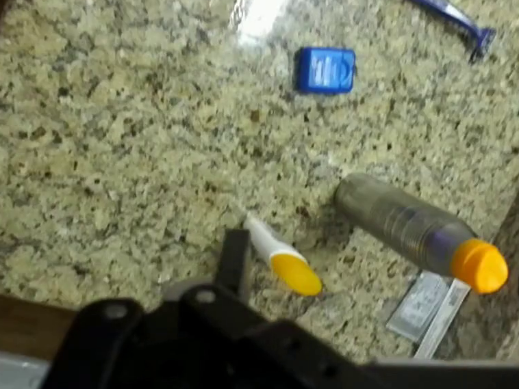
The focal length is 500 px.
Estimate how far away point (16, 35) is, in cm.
37.2
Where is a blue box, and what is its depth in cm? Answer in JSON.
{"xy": [325, 70], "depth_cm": 45.1}
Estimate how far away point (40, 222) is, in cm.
41.4
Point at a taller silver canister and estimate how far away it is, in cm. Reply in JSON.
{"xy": [420, 235], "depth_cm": 39.0}
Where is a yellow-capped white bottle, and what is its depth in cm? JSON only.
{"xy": [279, 253], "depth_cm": 40.1}
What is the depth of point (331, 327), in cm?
55.3
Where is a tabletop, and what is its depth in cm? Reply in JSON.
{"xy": [99, 183], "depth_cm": 42.1}
